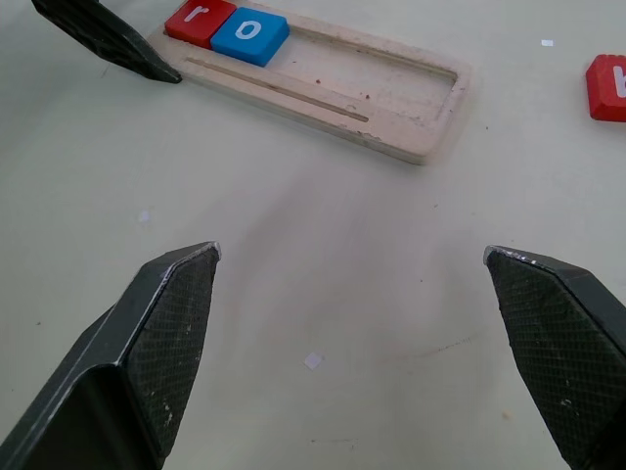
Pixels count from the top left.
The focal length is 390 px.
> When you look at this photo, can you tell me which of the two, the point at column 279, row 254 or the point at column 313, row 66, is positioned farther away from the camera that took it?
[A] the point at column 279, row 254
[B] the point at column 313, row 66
B
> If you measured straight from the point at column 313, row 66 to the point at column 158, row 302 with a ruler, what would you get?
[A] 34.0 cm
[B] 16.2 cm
B
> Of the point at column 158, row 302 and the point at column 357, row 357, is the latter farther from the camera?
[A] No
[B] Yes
B
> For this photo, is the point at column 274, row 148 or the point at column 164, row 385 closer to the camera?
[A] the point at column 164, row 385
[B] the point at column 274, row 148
A
